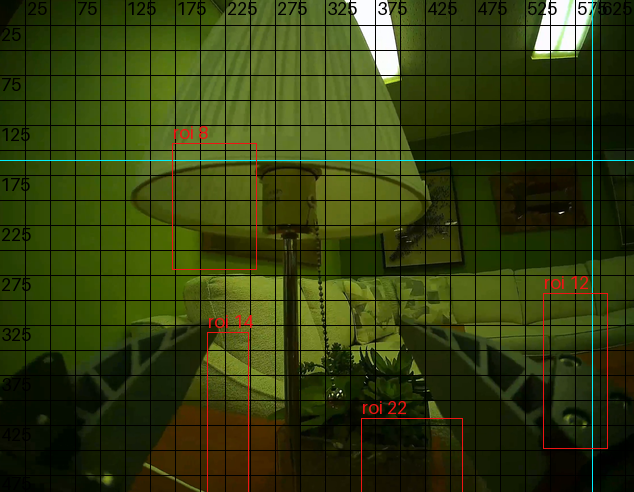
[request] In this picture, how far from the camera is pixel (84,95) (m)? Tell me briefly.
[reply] From the lens, pixel (84,95) is about 0.70 m away.
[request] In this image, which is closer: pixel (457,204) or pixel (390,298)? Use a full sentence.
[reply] When pixel (457,204) and pixel (390,298) are compared by distance to the camera, the closer is pixel (390,298).
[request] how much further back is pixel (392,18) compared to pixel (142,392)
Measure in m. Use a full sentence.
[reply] The camera's distance to pixel (392,18) is greater than its distance to pixel (142,392) by 1.42 m.
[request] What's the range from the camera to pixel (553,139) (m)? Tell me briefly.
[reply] Pixel (553,139) sits 2.45 m from the camera.
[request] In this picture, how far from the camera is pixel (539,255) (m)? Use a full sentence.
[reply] From the viewpoint of this photo, pixel (539,255) is 2.42 m away.
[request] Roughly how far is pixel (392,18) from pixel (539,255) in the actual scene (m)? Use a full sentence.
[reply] Measured point to point, pixel (392,18) and pixel (539,255) are 2.40 m apart.
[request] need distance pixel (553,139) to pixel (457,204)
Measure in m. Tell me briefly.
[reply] Between pixel (553,139) and pixel (457,204), the distance is 1.22 m.
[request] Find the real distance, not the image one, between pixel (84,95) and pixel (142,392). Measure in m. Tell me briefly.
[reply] Between pixel (84,95) and pixel (142,392), the distance is 1.05 m.
